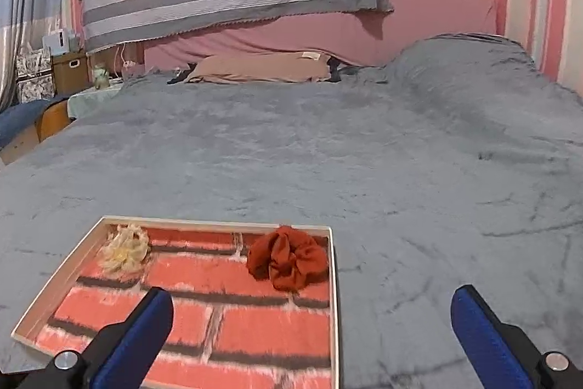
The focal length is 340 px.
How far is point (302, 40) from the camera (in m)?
1.633
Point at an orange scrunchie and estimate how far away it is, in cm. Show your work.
Location: (288, 258)
Edge pixels: (256, 278), (318, 244)
Span in the image = sqrt((318 - 256)^2 + (278 - 244)^2) = 71 px
Real span ≈ 8.4 cm
Distance from the camera = focal length * real span / span in the image = 340 * 8.4 / 71 = 40.2 cm
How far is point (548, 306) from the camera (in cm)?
31.0
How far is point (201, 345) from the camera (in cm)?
29.9
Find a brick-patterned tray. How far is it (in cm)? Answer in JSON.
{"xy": [243, 342], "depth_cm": 30.7}
